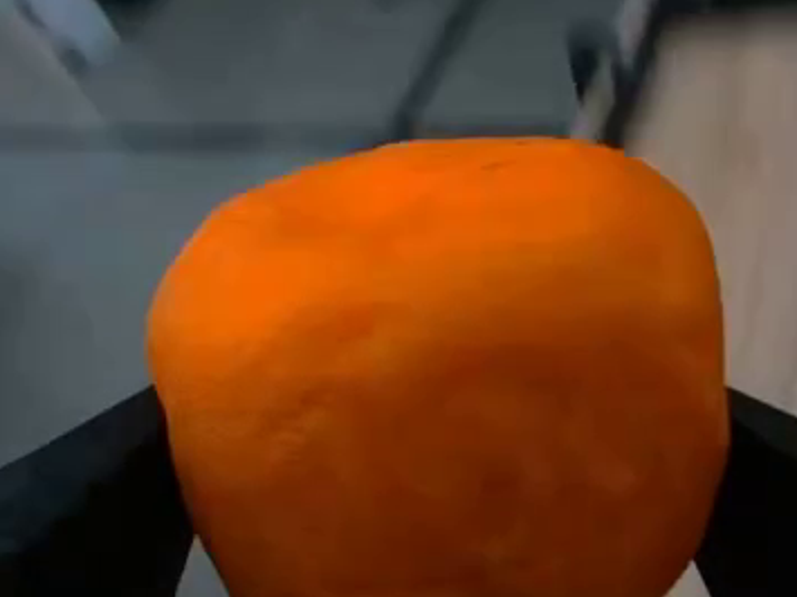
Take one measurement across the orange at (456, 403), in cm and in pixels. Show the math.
True size ≈ 6.2 cm
Endpoints: (172, 447), (720, 364)
Apparent size = √((720 − 172)² + (447 − 364)²) = 554 px
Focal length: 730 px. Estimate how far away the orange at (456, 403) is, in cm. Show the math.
Depth = focal length × true size / apparent size = 730 × 6.2 / 554 = 8.2 cm
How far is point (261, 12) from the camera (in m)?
3.132
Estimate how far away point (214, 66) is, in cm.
300.1
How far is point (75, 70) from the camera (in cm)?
358.3
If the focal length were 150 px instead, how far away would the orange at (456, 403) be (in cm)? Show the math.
Depth = focal length × true size / apparent size = 150 × 6.2 / 554 = 1.7 cm
